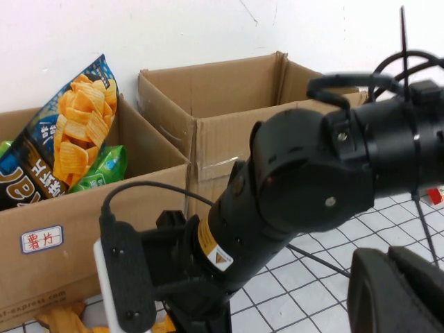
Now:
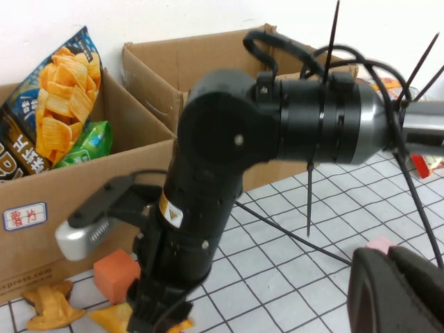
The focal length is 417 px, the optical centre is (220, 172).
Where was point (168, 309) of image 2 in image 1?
moved
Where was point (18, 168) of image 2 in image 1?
[36, 191]
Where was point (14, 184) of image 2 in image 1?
[32, 208]
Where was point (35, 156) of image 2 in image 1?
[52, 180]
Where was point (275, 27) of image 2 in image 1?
[286, 54]
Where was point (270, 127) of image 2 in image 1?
moved
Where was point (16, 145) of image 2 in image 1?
[34, 169]
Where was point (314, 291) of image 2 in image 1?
[327, 319]
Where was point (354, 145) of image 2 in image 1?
moved
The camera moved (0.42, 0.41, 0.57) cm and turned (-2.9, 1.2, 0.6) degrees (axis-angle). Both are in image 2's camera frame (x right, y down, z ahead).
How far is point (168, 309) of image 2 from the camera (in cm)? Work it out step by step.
In image 1: it moved, so can't triangulate
Estimated depth ≈ 33.6 cm
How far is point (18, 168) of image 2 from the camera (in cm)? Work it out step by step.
In image 1: (36, 191)
Lens distortion: small
Corrected for the turn = (36, 191) rotated by (2.9, -1.2, -0.6) degrees = (26, 172)
Shift in x = 26 - 18 = 8 px, too small to triangulate
Estimated depth ≈ 39.9 cm
